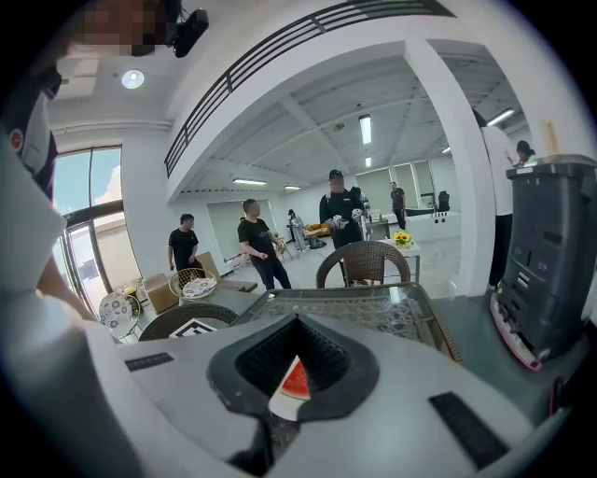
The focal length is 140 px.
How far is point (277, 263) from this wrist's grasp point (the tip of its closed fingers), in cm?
175.2

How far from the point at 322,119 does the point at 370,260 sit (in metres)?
2.531

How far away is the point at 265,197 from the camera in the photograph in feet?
18.541

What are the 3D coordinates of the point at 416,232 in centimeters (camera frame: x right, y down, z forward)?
(287.5, -26.6, 287.5)

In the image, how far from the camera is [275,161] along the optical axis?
3.300 metres

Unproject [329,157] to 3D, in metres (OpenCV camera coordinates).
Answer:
(0.881, -2.510, 3.671)

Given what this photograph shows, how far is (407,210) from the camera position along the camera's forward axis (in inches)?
157.59

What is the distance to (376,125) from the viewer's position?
225.4 centimetres

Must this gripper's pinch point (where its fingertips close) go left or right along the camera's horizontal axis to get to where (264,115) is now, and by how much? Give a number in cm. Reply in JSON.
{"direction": "left", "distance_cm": 49.4}

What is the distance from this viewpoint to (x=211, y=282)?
4.735 ft

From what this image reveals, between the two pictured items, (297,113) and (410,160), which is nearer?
(297,113)

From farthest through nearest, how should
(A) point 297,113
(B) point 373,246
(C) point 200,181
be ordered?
(C) point 200,181 > (A) point 297,113 > (B) point 373,246

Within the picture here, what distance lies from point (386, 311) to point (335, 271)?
262.1 centimetres

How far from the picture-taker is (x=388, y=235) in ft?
9.436

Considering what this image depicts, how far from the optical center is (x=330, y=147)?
287.1 cm

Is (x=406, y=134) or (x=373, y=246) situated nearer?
(x=373, y=246)

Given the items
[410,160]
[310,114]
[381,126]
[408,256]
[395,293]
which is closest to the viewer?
[395,293]

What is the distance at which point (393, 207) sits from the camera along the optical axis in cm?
379.1

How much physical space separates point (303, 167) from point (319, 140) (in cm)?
167.4

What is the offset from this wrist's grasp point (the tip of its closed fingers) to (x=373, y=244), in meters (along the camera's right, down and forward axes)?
(0.484, -0.050, 0.738)

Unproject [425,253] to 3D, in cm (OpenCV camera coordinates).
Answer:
(262.5, 20.2, 234.7)

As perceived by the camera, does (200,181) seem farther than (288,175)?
No

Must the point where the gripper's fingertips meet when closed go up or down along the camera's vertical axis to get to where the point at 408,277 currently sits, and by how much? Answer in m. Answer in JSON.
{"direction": "down", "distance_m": 0.113}

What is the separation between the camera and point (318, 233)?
5.854 m

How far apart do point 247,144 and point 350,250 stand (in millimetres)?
2630

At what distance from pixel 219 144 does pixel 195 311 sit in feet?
6.974

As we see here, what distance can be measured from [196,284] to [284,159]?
330.7cm
